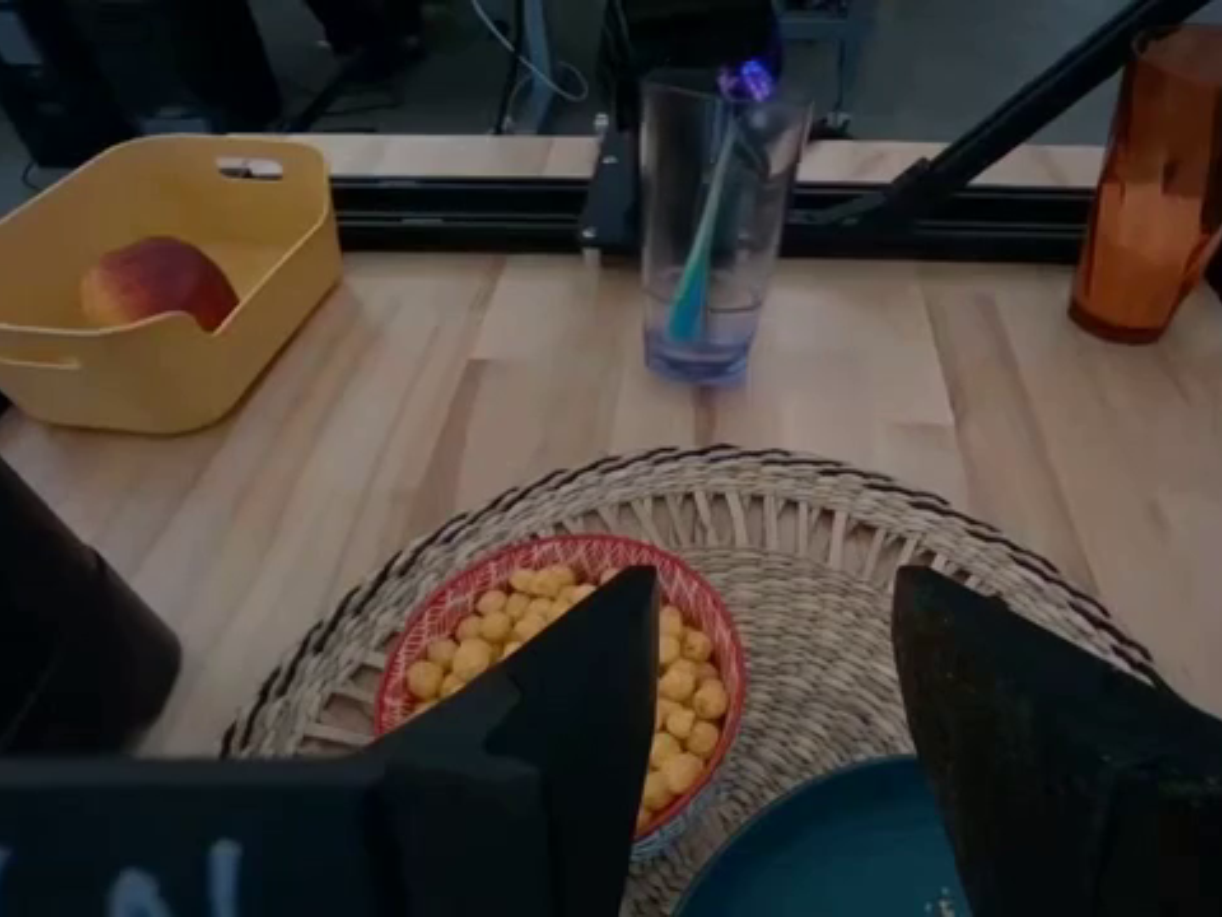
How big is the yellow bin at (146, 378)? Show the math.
Real size ≈ 20.9 cm
Opposite edges: (3, 388), (327, 176)
Size in pixels = √((327 − 3)² + (388 − 176)²) = 387 px
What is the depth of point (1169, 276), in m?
0.465
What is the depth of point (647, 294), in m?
0.431
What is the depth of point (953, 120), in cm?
254.5
